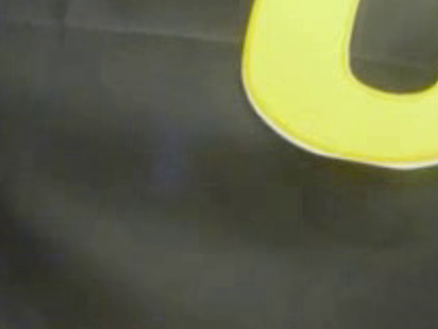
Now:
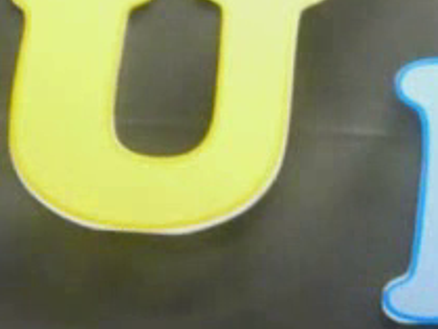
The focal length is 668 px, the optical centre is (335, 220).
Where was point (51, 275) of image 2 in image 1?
[261, 198]
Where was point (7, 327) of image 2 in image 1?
[209, 245]
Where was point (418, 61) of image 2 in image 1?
out of view
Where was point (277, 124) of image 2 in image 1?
out of view
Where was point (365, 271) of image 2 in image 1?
out of view
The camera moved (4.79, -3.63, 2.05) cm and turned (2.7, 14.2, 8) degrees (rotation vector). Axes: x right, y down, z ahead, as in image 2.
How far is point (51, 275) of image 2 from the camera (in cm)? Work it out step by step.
Match in image 1: (261, 198)
Lens distortion: too large to triangulate
Depth ~ 66.4 cm
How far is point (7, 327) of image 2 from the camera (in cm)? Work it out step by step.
Match in image 1: (209, 245)
Lens distortion: too large to triangulate
Depth ~ 66.2 cm
